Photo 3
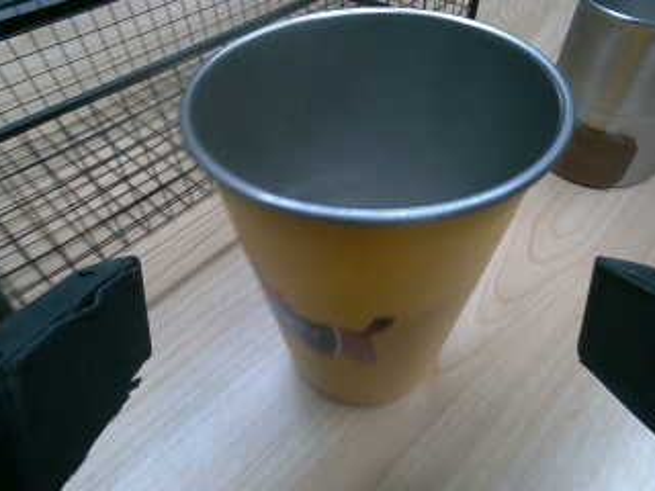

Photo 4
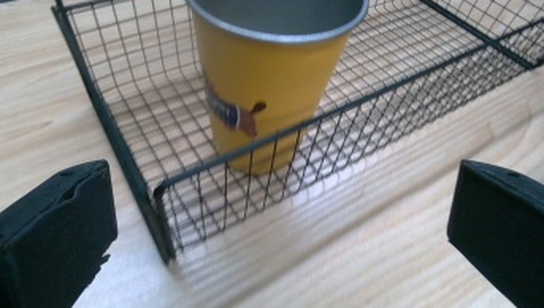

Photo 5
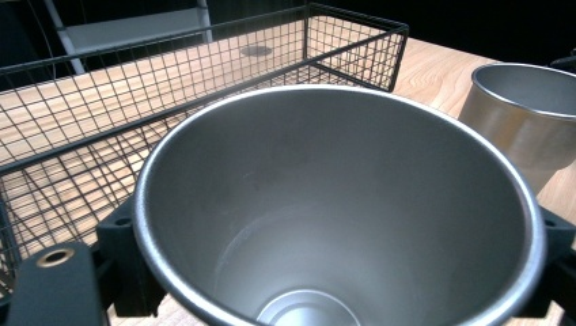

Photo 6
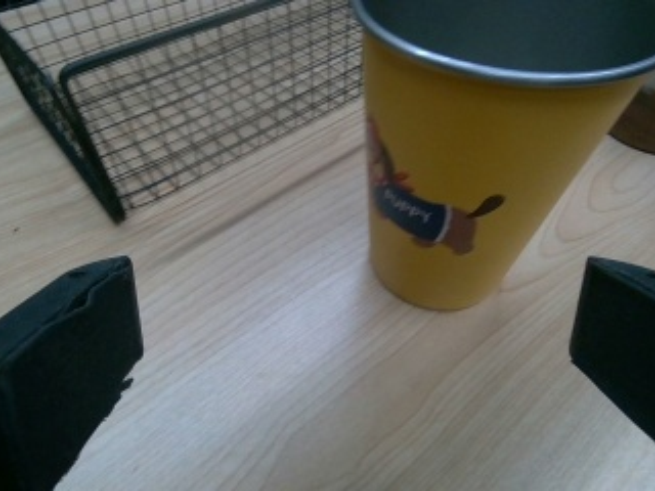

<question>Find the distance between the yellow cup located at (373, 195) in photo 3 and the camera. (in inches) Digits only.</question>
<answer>6.5</answer>
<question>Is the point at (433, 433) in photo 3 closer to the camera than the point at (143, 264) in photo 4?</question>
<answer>yep</answer>
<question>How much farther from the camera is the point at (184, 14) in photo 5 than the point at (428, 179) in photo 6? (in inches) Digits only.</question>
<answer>61.6</answer>
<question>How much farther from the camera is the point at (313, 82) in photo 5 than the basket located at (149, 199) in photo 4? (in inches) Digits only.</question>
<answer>9.6</answer>
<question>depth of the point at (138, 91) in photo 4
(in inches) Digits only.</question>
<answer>10.3</answer>
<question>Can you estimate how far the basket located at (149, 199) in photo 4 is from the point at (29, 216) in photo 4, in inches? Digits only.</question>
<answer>2.9</answer>
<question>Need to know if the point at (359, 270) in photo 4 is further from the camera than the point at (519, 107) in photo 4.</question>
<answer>nope</answer>
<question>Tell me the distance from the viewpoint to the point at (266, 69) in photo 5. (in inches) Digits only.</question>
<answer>16.0</answer>
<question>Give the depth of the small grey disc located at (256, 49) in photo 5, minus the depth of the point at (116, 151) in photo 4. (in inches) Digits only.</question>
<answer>9.7</answer>
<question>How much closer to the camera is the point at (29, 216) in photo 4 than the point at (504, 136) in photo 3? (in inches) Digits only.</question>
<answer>2.4</answer>
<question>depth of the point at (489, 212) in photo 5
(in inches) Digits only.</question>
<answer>2.6</answer>
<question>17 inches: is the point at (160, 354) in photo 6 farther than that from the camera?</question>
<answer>nope</answer>
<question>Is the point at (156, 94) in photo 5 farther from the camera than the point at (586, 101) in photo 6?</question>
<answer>yep</answer>
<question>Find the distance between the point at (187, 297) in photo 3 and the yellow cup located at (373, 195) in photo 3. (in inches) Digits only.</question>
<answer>3.9</answer>
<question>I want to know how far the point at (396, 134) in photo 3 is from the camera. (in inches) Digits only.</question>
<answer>5.9</answer>
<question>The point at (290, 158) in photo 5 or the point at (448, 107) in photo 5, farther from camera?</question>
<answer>point at (448, 107) in photo 5</answer>
